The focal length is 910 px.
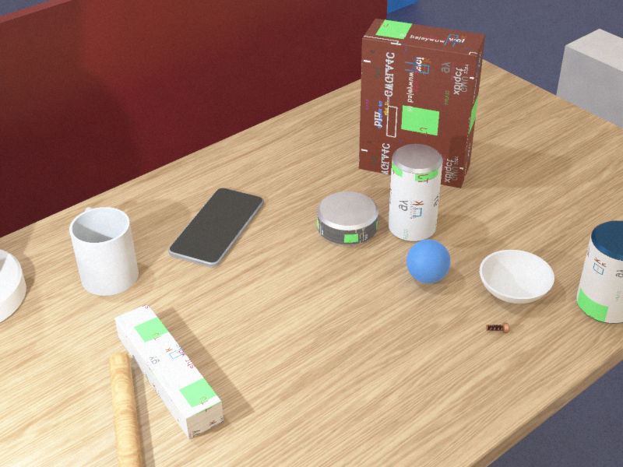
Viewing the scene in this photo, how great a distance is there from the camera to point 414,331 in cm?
111.7

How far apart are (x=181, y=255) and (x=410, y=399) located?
1.235 ft

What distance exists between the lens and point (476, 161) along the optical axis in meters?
1.393

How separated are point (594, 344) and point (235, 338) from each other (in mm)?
433

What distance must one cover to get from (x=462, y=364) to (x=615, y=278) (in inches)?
8.15

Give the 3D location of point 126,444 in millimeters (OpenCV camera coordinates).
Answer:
(-195, 222, 960)

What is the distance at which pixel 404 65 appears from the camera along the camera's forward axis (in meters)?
1.246

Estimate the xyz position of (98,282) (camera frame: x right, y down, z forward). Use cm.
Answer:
(-27.1, 6.2, 115.8)

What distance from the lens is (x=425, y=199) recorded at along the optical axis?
119.9 cm

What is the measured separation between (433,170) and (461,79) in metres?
0.146

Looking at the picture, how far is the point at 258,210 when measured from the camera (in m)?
1.300

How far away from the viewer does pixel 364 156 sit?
1.363 metres

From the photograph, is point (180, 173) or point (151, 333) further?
point (180, 173)

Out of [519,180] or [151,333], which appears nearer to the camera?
[151,333]

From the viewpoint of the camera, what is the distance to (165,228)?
127.7 centimetres

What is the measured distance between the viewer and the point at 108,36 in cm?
142.2

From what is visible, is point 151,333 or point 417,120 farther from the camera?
point 417,120
